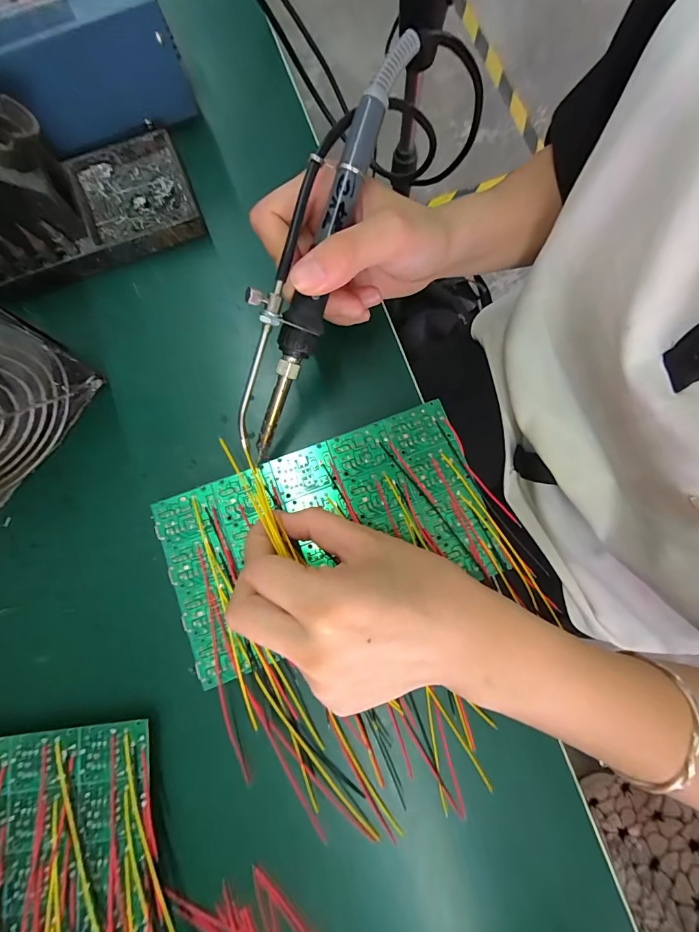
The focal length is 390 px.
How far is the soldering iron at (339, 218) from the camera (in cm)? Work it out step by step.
Edge pixels: (408, 29), (258, 461)
Real size parallel to the image plane ≈ 21.9 cm
Size in pixels = √((408 − 258)² + (461 − 29)²) = 457 px
Distance = focal length × real size ÷ size in pixels = 390 × 21.9 ÷ 457 = 18.7 cm
